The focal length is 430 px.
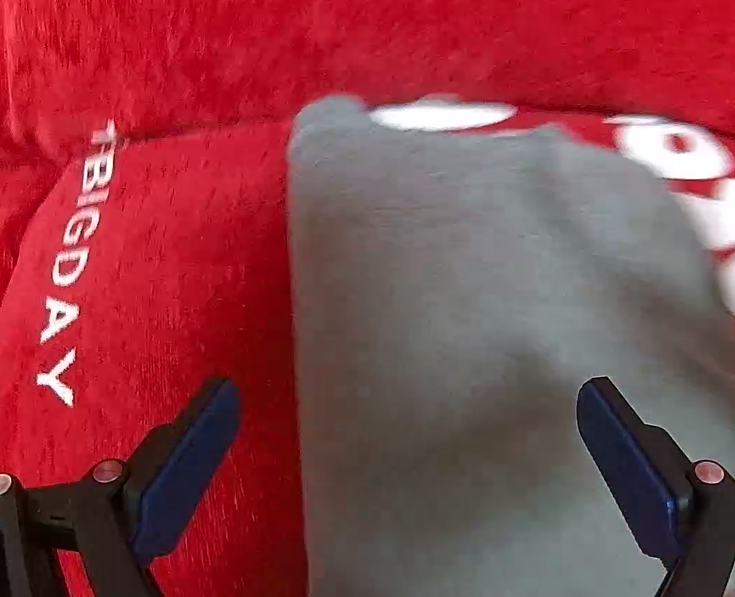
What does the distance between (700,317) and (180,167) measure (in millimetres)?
321

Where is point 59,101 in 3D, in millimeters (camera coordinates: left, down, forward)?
(230, -134, 235)

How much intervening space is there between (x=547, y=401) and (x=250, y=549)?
136 mm

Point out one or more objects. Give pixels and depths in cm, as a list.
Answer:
- small grey garment [474,306]: 16.8 cm

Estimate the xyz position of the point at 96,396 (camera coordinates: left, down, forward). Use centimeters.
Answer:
(14.3, 5.4, 19.3)

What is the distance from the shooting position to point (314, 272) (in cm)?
18.2

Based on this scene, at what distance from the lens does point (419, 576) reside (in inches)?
4.75

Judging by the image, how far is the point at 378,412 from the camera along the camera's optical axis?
152 millimetres

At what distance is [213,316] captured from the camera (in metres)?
0.216

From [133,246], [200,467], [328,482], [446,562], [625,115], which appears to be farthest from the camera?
[625,115]

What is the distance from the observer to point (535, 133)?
230 millimetres

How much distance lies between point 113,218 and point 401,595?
0.888 ft

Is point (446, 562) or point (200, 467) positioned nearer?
point (200, 467)

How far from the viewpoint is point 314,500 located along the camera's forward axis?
0.467 ft

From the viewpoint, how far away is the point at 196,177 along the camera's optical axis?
0.870ft

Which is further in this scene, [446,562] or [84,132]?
[84,132]

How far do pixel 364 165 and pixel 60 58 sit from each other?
0.742 ft

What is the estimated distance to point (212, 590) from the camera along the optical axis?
0.151m
